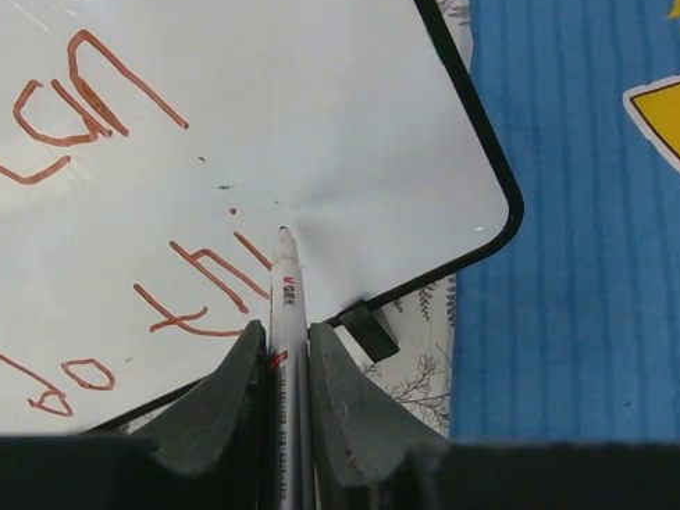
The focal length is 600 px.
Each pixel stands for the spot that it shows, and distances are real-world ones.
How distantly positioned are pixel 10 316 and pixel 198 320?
0.079 m

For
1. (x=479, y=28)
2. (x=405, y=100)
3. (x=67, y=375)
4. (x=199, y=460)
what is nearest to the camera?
(x=199, y=460)

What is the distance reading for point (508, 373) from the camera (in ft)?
0.808

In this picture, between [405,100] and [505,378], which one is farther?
[505,378]

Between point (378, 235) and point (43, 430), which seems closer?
point (378, 235)

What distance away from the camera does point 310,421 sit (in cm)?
11.0

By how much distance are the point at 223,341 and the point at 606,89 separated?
0.197 meters

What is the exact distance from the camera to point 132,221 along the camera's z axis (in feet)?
0.731

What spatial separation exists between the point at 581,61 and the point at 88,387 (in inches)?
10.47

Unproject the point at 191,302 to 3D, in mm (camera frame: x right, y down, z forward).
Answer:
(-63, 20, 248)

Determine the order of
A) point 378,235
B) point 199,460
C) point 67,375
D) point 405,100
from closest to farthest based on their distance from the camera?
point 199,460
point 405,100
point 378,235
point 67,375

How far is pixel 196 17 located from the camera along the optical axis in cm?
18.3

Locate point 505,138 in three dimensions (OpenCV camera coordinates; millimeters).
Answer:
(72, -51, 271)

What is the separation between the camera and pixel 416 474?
0.129 feet

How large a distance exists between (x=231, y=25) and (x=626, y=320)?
0.181m

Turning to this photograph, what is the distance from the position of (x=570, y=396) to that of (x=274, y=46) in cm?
17.0

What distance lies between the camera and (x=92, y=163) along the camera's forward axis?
207 mm

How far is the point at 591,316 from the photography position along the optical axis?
0.800 ft

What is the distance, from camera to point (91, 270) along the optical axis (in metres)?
0.233

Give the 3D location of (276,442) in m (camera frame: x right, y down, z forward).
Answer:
(-0.011, 0.032, 0.101)

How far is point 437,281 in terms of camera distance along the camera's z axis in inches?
11.00

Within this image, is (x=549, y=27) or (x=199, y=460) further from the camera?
(x=549, y=27)

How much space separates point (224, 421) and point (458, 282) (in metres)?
0.195
